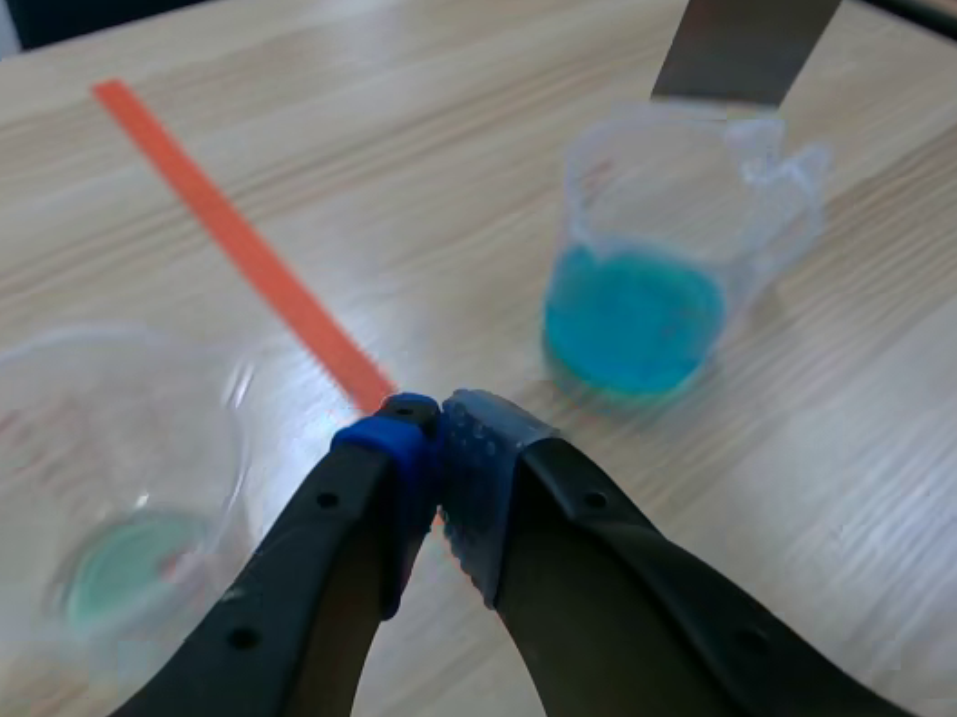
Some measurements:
(1) If something were placed exactly halfway between the blue liquid seen at (635, 317) and the orange tape seen at (352, 370), would it appear to the right of the blue liquid seen at (635, 317)?
A: no B: yes
Solution: A
(2) Asked which side of the orange tape seen at (352, 370) the blue liquid seen at (635, 317) is on, which answer would be a lie, left or right?
A: left B: right
Solution: A
